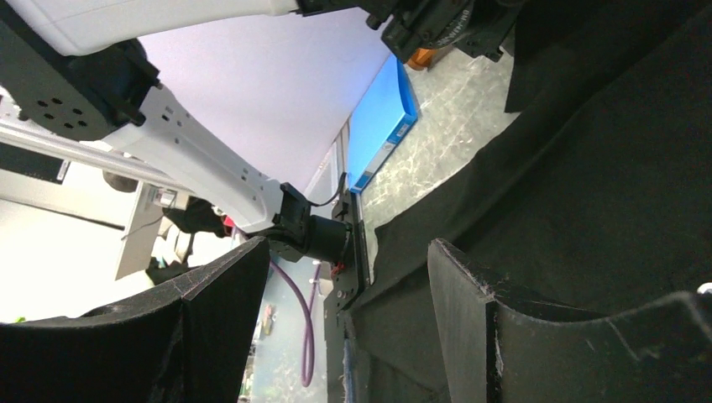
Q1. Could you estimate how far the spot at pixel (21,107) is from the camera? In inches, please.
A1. Around 11.3 inches.

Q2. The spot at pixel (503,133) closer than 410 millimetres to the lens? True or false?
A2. True.

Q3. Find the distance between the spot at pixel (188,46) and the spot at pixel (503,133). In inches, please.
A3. That's roughly 22.1 inches.

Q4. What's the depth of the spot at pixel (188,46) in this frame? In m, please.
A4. Roughly 0.618 metres from the viewpoint.

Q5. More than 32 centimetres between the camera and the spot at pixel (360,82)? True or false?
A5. True.

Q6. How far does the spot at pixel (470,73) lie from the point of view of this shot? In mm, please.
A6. Approximately 412 millimetres.

